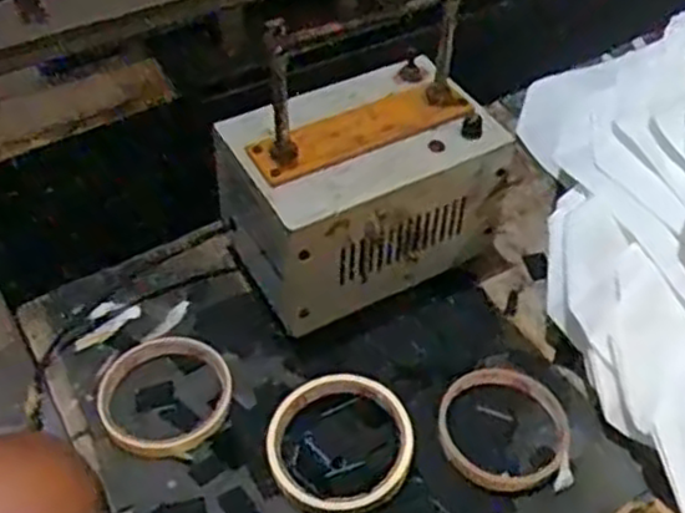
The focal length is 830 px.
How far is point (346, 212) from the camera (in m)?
0.543
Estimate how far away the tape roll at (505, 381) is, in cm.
53.3
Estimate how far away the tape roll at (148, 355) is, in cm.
54.8
